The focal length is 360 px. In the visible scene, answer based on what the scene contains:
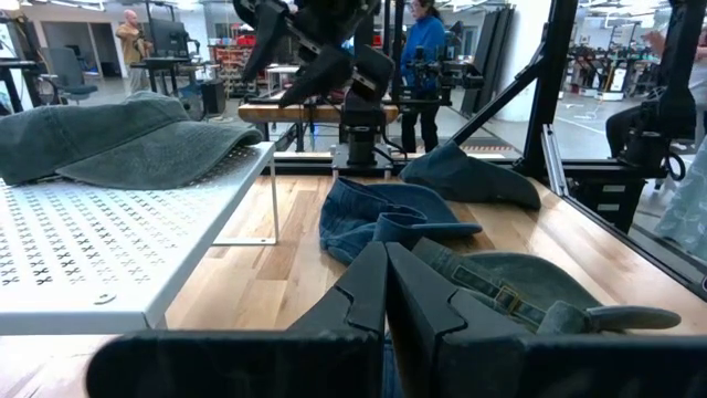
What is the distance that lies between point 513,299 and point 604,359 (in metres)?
0.368

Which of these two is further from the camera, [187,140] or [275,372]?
[187,140]

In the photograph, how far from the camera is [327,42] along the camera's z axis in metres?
0.378

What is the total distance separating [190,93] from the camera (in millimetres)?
3574

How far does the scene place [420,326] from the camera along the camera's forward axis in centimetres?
6.7

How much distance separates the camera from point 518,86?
710mm

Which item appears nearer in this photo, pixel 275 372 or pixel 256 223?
pixel 275 372

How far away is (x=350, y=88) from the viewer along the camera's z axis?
0.697 m

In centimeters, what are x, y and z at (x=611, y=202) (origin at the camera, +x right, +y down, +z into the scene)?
(64.5, 0.3, 89.3)

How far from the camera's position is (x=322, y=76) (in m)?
0.385

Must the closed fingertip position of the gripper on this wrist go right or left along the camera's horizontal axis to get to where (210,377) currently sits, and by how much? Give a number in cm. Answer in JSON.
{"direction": "left", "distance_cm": 2.5}

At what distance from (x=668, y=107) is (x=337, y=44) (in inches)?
33.43

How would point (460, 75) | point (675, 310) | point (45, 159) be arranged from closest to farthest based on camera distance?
point (45, 159) → point (675, 310) → point (460, 75)

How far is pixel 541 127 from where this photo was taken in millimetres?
739

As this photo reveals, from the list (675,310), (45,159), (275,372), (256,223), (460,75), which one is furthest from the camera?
(460,75)

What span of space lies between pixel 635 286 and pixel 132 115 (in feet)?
1.854

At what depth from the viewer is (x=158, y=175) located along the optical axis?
10.68 inches

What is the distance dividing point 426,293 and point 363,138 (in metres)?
0.695

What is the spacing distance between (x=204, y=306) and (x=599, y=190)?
3.051ft

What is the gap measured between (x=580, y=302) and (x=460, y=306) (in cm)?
38.9

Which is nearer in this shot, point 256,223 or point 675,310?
point 675,310

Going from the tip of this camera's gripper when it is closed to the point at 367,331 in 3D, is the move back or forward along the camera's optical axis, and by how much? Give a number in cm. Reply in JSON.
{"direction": "back", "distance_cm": 5.2}

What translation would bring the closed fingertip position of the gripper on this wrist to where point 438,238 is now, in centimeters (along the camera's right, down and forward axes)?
(10.2, 3.1, 38.1)

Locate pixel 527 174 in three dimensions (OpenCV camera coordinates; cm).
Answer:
(38.7, -6.2, 80.4)

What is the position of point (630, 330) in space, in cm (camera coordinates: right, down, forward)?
(23.7, 11.1, 30.6)

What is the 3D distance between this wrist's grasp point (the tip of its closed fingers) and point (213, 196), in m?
0.181

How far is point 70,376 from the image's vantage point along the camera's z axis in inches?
11.41
